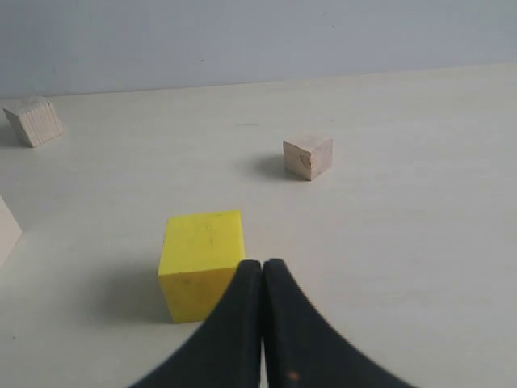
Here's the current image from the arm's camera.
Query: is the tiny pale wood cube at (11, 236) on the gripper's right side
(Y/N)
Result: N.
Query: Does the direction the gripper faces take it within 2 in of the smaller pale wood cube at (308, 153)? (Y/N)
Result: N.
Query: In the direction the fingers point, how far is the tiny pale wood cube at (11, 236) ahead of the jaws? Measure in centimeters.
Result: 26.1 cm.
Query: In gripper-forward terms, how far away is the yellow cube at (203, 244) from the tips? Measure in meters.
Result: 0.165 m.
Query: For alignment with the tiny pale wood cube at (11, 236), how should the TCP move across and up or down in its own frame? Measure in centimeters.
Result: Left by 24.5 cm; down by 12.2 cm.
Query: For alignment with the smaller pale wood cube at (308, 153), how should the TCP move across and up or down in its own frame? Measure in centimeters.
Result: Right by 5.7 cm; down by 4.8 cm.
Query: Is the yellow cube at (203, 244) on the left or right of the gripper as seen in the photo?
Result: Left.
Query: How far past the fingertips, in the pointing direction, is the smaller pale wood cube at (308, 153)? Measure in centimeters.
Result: 30.5 cm.
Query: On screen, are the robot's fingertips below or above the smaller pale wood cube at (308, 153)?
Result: Below.
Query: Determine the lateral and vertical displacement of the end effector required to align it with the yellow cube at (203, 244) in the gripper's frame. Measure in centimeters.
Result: Left by 4.0 cm; down by 7.8 cm.
